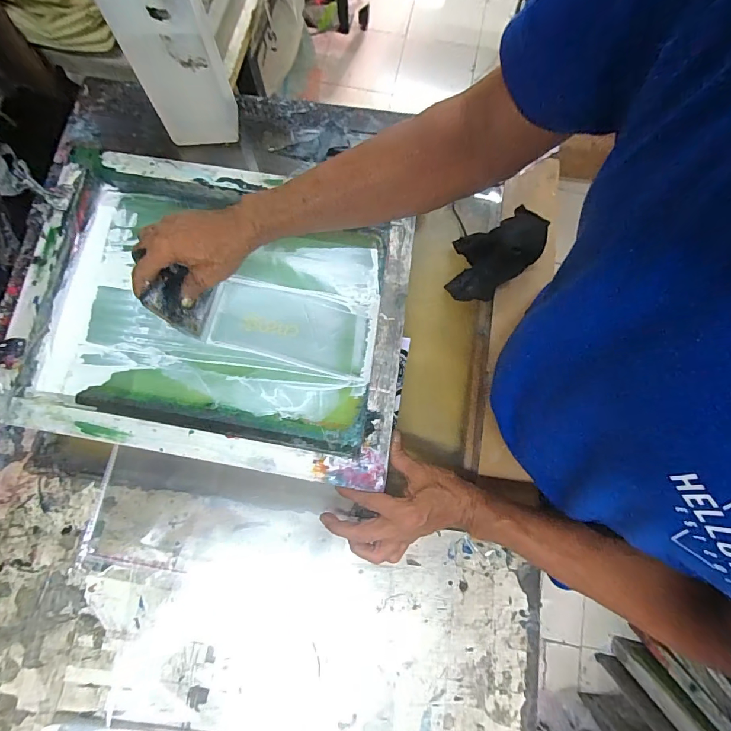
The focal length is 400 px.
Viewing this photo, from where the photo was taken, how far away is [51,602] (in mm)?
428

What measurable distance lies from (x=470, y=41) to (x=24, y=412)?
6.585ft

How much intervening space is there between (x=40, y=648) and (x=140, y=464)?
21.3 cm

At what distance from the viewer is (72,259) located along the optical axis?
503 millimetres

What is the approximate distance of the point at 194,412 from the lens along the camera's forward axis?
477mm

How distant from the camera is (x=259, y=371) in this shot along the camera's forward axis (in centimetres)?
49.1

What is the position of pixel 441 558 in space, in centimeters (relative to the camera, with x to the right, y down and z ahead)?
(8.8, 22.3, 45.5)

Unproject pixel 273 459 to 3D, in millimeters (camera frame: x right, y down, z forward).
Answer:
(-100, 102, 429)

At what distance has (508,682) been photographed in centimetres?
42.4

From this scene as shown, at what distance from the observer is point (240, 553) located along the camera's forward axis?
0.451 meters

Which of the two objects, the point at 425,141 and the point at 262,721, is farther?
the point at 262,721

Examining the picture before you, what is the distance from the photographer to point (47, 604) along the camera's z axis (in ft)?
1.402

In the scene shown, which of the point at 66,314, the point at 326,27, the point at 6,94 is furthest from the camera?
the point at 326,27

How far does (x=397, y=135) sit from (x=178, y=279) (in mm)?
272

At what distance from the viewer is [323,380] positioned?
0.487 metres

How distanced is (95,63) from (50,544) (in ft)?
2.366

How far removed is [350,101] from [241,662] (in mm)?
1781

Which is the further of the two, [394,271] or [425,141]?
[394,271]

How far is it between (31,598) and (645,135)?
667 mm

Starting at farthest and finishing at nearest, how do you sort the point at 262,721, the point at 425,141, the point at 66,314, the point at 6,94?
1. the point at 6,94
2. the point at 66,314
3. the point at 262,721
4. the point at 425,141

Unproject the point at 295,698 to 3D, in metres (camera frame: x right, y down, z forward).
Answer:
(-0.075, 0.357, 0.414)

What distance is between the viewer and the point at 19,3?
0.568m
